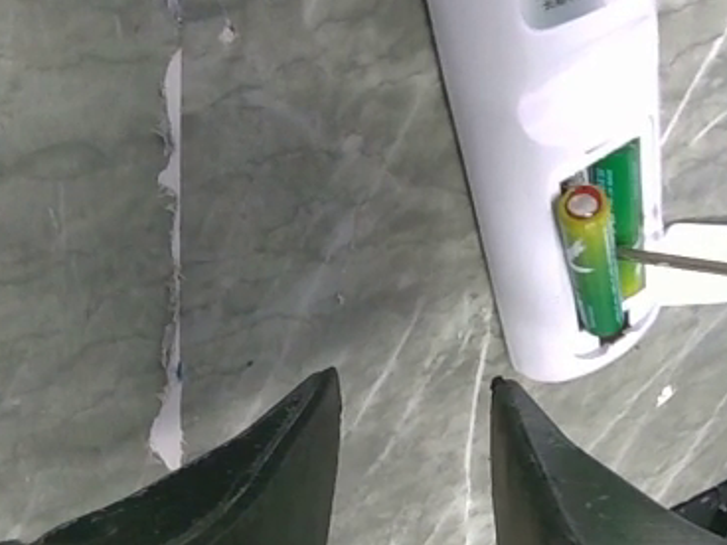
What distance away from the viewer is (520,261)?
16.3cm

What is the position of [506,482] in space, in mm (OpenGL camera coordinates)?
(21, -30, -109)

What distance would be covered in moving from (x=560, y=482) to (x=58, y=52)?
0.090 metres

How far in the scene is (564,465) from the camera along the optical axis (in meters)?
0.095

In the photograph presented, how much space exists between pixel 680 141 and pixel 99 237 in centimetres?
14.6

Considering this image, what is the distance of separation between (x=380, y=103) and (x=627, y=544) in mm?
97

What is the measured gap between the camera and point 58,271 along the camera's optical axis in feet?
0.427

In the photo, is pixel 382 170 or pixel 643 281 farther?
pixel 643 281

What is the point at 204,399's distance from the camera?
15.8cm

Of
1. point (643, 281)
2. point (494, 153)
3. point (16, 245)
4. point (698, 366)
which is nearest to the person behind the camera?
point (16, 245)

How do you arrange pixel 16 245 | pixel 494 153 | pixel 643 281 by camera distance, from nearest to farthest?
pixel 16 245
pixel 494 153
pixel 643 281

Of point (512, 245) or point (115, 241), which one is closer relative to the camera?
point (115, 241)

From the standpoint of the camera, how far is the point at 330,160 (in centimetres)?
14.6

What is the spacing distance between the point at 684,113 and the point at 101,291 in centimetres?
14.6

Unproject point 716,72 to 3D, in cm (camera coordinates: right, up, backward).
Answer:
(9.0, 5.2, -19.1)

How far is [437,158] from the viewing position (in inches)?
6.26

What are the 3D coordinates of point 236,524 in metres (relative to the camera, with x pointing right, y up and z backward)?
(-0.013, -0.025, -0.079)

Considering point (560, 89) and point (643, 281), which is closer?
point (560, 89)

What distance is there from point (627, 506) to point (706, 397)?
22.5 centimetres

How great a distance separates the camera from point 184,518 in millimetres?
81

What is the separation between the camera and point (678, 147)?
19.8 cm

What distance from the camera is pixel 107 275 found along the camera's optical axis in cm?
13.5

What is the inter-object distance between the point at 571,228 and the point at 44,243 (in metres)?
0.097
